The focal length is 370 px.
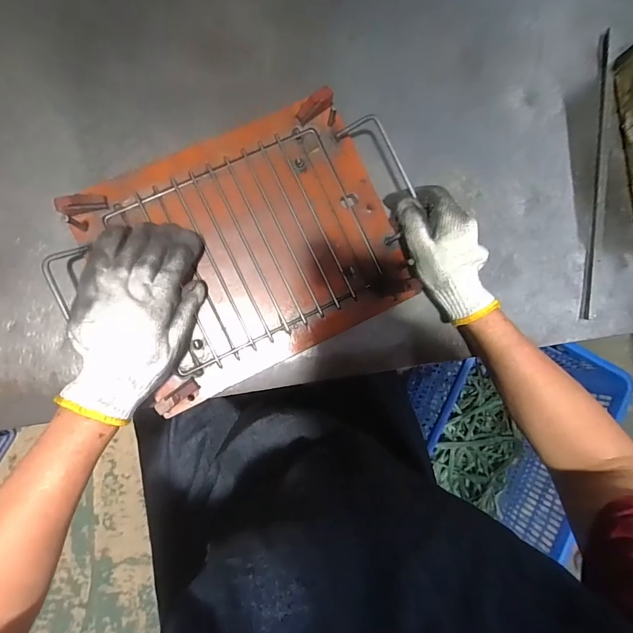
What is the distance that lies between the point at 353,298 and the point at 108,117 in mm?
323

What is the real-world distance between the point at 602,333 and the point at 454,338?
184 mm

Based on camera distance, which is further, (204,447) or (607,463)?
(204,447)

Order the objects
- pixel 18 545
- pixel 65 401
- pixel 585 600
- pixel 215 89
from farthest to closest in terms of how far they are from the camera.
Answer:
pixel 215 89 > pixel 65 401 > pixel 18 545 > pixel 585 600

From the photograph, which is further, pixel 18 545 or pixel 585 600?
pixel 18 545

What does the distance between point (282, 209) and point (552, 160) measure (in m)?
0.329

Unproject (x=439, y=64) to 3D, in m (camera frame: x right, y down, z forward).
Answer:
(0.149, -0.306, 0.451)

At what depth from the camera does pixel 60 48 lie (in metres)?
0.384

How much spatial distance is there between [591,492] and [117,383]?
407 mm

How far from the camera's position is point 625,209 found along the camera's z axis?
1.478 feet

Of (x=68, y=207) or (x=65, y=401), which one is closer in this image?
(x=65, y=401)

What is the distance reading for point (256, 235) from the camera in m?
0.399

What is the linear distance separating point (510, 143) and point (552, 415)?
1.022 ft

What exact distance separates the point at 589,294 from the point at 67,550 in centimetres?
131.4

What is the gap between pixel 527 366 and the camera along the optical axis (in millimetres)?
351

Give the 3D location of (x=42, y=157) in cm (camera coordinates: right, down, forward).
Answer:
(-28.4, -16.4, 38.5)

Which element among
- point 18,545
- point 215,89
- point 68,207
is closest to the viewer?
point 18,545

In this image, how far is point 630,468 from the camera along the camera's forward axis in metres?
0.303

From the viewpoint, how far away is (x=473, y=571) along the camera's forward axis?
9.59 inches

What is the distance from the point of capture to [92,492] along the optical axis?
1.031 meters

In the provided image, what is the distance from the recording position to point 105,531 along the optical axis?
1029 mm

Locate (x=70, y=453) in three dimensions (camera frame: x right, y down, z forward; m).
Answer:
(-0.192, 0.107, 0.291)

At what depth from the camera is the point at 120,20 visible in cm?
39.6
